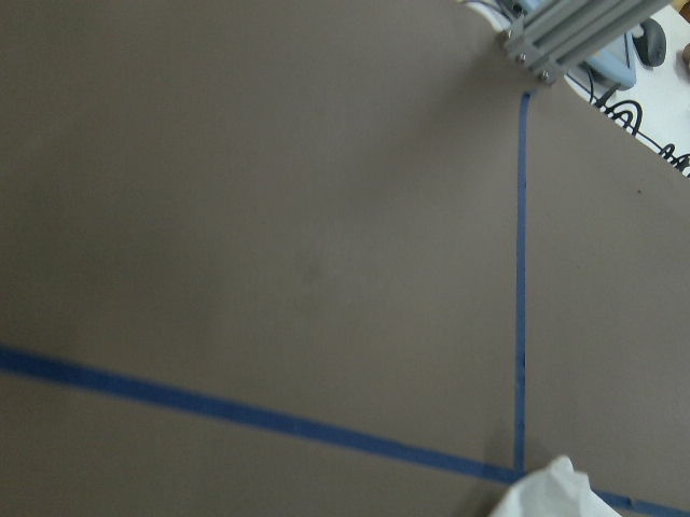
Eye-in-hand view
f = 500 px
The z-distance from the camera to the spot at pixel (51, 319) is 21 cm.
The spot at pixel (374, 40) has a depth from the camera of 38 cm.
The segment joining the spot at pixel (451, 386) and the spot at pixel (49, 336) has a length of 22 cm.
From where the picture was taken, the spot at pixel (49, 336) is about 21 cm away.
